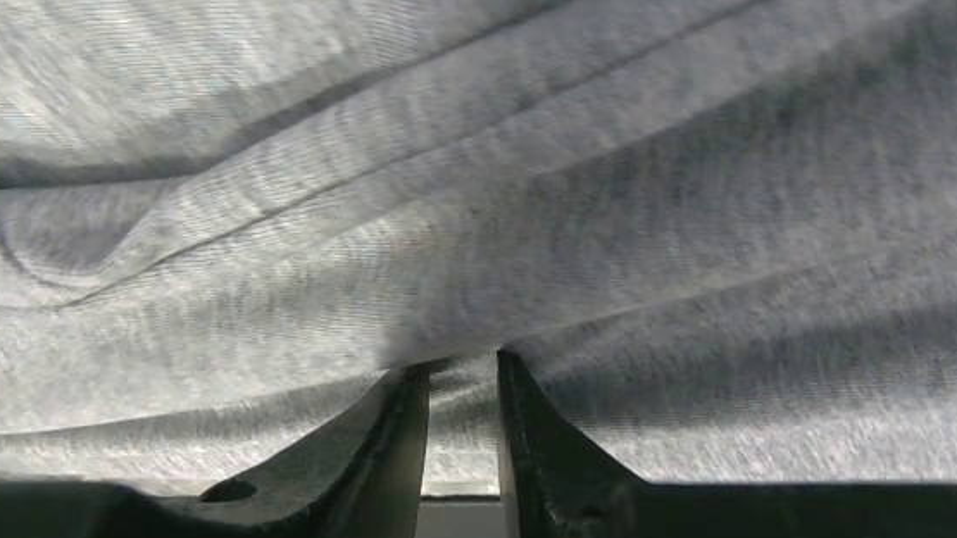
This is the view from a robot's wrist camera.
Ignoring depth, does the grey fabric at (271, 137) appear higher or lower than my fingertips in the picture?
higher

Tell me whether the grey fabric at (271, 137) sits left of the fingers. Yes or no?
yes

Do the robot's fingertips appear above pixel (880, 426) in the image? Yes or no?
yes

